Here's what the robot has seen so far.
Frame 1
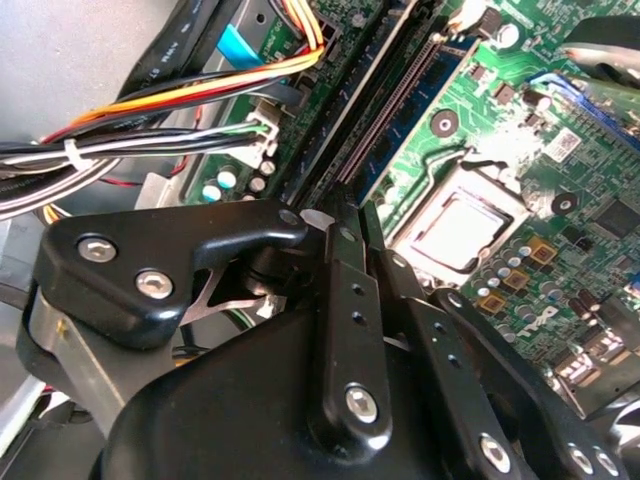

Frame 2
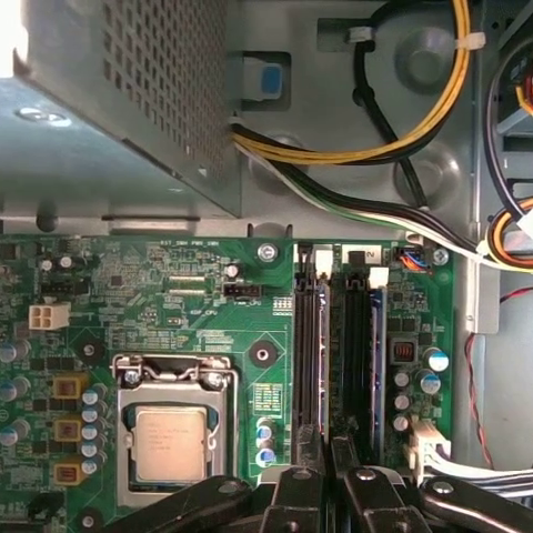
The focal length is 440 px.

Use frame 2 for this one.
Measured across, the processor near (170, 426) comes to 3.2 cm.
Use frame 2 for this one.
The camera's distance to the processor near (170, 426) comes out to 18.3 cm.
